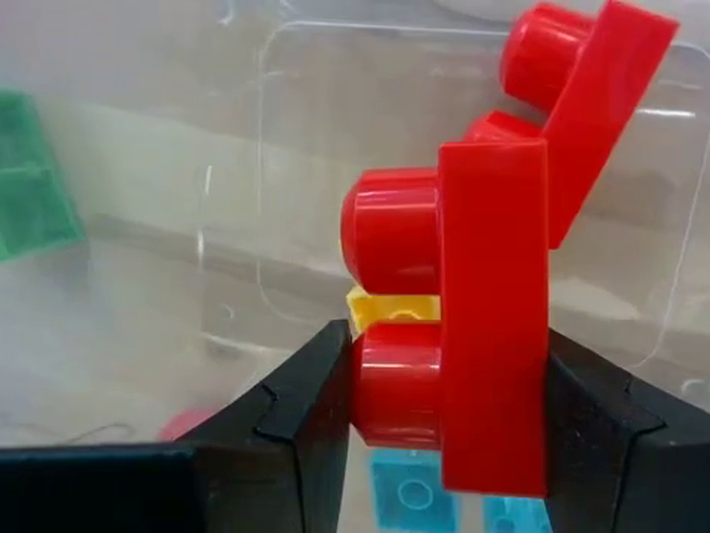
The extra depth of the spot at (258, 360) over the spot at (617, 54) is 9.9 cm.
Straight-line distance, the red studded block at (494, 317) to the spot at (2, 64): 23.0 cm.
The distance between the camera and the red studded block at (494, 317) comes out to 8.2 cm.
The depth of the spot at (280, 419) is 6.5 cm.
The spot at (573, 46) has a depth from the camera of 12.0 cm.
